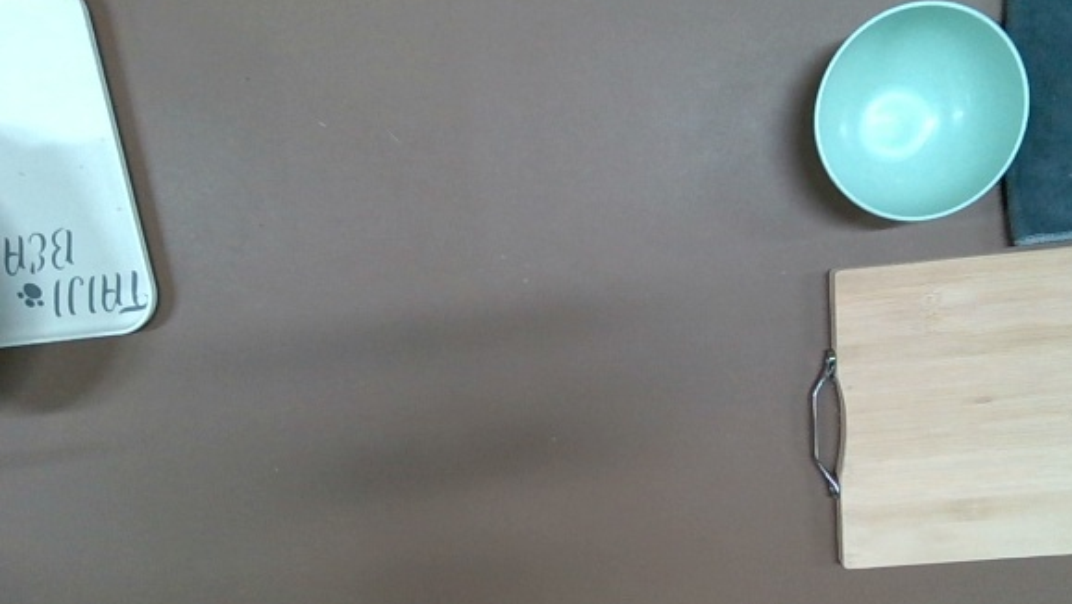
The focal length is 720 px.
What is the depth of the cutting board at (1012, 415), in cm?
55.8
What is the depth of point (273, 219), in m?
0.544
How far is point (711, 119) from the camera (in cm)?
51.0
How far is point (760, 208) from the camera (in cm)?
52.2
